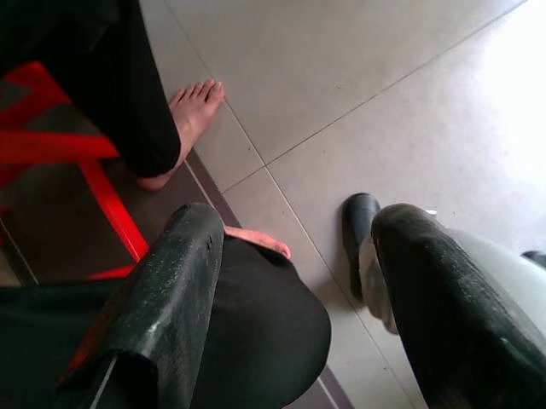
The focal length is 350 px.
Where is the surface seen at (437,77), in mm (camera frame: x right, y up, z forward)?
(292, 230, 627)

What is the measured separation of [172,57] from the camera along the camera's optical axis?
69.2 cm

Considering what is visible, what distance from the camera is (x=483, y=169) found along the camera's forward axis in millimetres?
626

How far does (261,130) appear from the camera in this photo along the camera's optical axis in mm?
673

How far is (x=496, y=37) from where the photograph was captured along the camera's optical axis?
61.1cm

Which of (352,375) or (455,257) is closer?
(455,257)

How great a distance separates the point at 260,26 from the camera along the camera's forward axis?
2.151 ft

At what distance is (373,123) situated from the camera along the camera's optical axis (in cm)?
64.6

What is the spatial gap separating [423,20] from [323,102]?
227 mm

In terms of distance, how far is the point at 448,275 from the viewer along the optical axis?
65 millimetres

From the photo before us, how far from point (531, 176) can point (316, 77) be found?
42.3cm

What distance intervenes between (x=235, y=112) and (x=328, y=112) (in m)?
0.179

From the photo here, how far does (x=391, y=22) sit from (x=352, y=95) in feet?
0.476

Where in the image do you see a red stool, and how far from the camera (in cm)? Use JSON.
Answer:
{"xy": [101, 195], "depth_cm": 54.0}

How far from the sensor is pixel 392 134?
2.106 ft

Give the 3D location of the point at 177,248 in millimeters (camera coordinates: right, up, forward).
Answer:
(-20, -9, 72)
